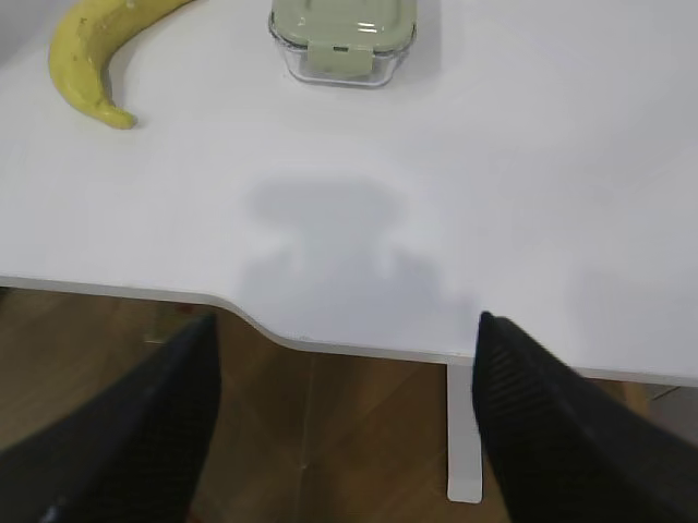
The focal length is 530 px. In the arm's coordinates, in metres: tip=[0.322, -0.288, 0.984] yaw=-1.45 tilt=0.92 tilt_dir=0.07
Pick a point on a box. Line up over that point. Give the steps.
Box: at (343, 38)
Spot straight below the gripper: (299, 507)
Error right in the image: about 0.014 m
Error up in the image: about 0.261 m
Image right, in the arm's axes = (cos(yaw), sin(yaw)) = (cos(-1.45), sin(-1.45)) = (0.121, -0.993)
Image up, in the arm's axes = (-sin(yaw), cos(yaw)) = (0.993, 0.121)
Move = error right * image right + error up * image up = 0.014 * (0.121, -0.993) + 0.261 * (0.993, 0.121) = (0.261, 0.018) m
Goal = tip + move = (0.322, -0.288) + (0.261, 0.018) = (0.583, -0.270) m
Length of the move = sqrt(0.261^2 + 0.018^2) = 0.262 m
Lined up to begin with (within 0.02 m)? 0.262 >= 0.02, so no
